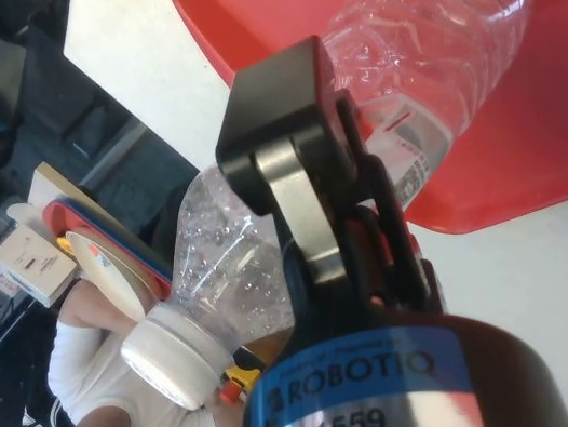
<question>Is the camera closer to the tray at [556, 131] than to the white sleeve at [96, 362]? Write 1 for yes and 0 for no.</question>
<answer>1</answer>
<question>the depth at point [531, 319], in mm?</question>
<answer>509 mm</answer>
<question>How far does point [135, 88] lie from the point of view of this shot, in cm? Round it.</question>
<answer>59 cm</answer>
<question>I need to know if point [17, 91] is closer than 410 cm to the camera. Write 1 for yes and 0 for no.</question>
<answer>1</answer>
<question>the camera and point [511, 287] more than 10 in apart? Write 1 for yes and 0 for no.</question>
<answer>1</answer>
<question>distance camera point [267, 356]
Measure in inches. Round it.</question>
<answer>47 in</answer>
